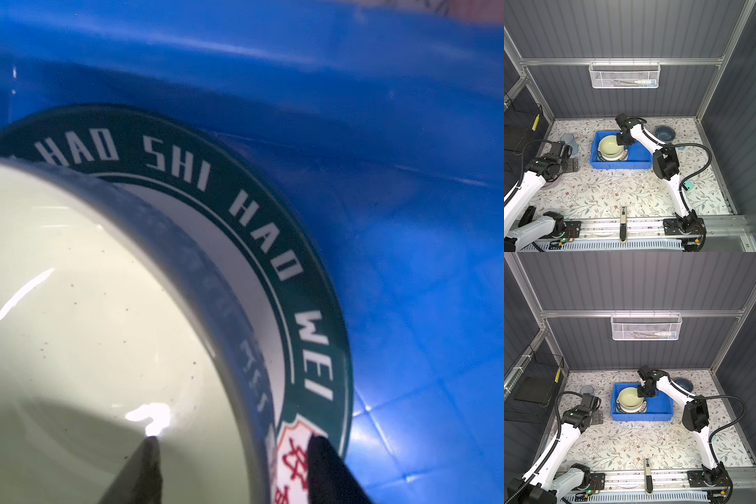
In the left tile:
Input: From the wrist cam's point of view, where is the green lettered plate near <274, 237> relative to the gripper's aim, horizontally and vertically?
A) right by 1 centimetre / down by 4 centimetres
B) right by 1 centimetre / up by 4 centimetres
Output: B
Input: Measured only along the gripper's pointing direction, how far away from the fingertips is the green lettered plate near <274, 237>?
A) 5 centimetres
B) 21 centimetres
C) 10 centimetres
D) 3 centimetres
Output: A
